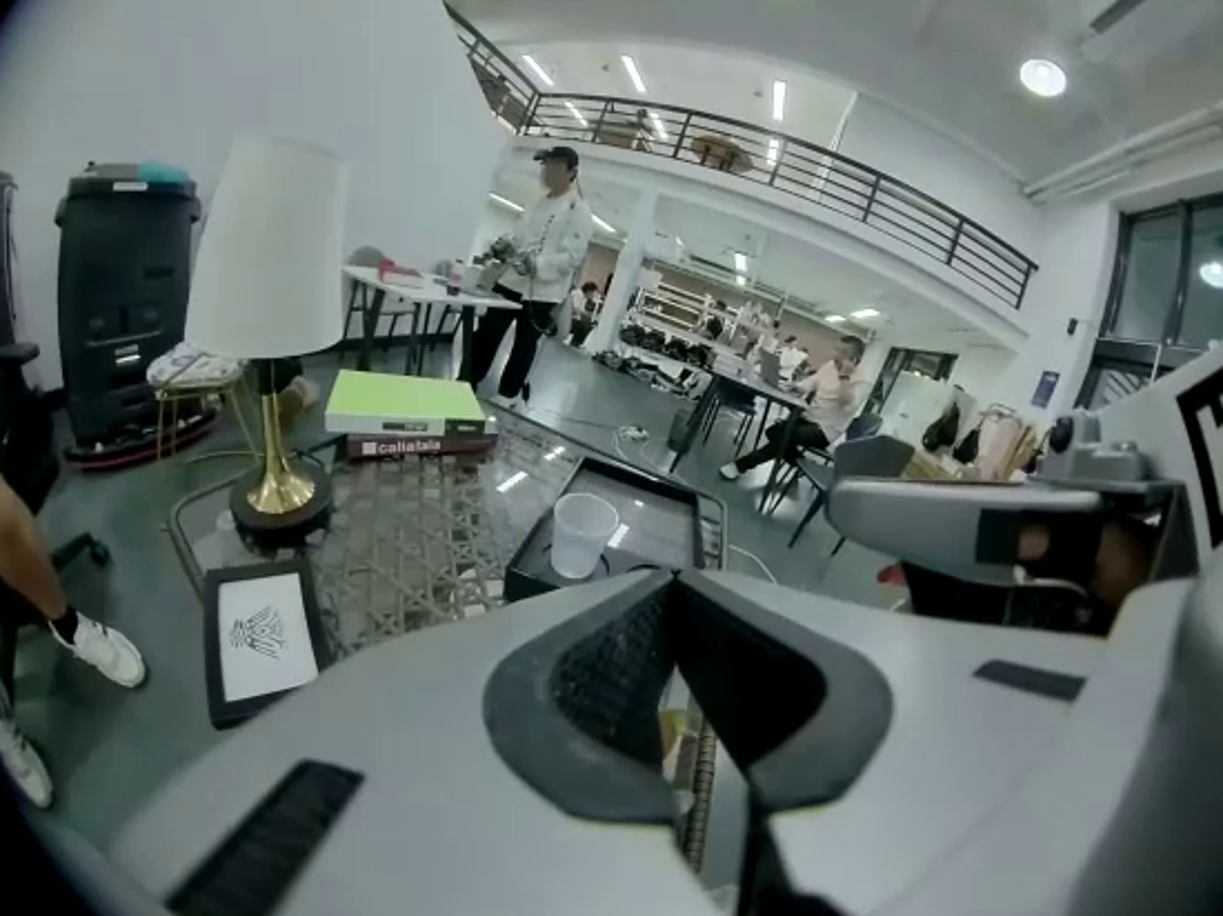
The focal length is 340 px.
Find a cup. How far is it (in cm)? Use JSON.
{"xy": [585, 519], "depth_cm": 36.1}
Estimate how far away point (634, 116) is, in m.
3.704
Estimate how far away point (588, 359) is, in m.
4.101
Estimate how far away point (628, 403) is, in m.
3.092
